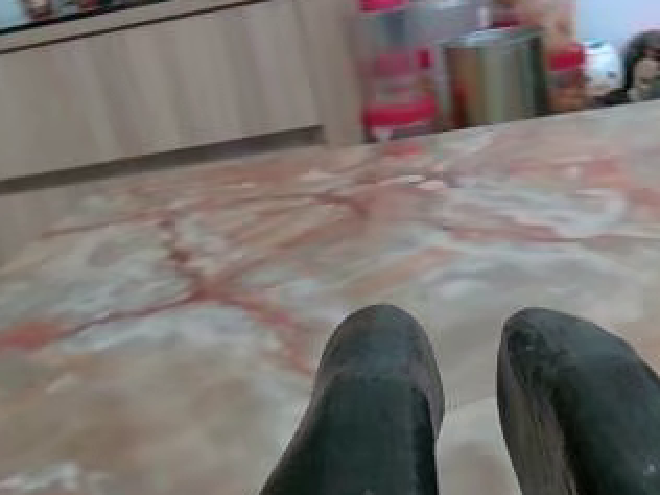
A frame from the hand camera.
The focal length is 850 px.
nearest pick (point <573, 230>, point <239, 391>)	point <239, 391>
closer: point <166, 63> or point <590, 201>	point <590, 201>
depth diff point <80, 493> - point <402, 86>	-82.0 centimetres
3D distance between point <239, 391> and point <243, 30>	60.0 centimetres
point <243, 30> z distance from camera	94.2 centimetres
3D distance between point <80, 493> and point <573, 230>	33.7 centimetres
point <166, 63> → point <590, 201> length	56.1 centimetres
